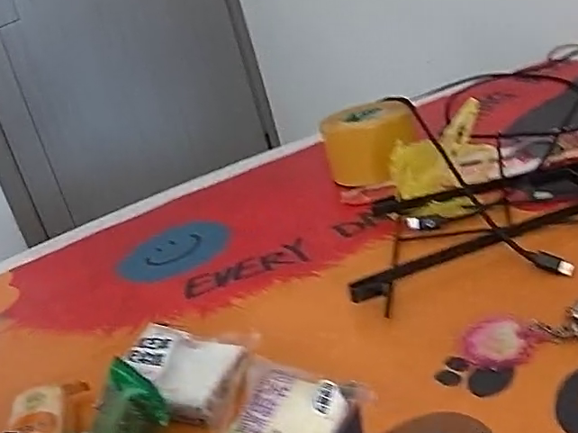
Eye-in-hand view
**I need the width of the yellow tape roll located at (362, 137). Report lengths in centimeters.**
7.5

